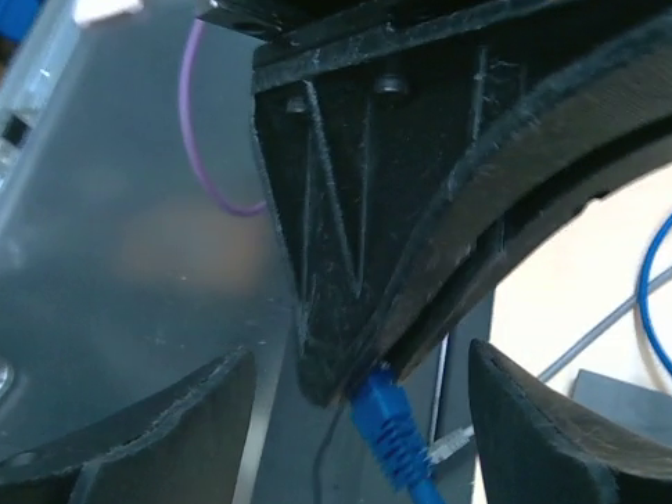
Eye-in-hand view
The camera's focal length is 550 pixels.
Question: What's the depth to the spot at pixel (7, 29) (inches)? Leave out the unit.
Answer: 59.3

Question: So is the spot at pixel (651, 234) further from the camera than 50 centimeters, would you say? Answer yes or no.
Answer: No.

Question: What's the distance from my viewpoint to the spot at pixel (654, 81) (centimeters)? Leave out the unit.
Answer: 6.8

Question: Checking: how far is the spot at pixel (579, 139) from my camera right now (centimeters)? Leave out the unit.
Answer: 8.1

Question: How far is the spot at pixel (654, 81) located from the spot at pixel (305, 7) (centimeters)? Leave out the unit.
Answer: 7.5

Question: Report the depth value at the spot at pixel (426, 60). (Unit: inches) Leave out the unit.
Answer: 3.6

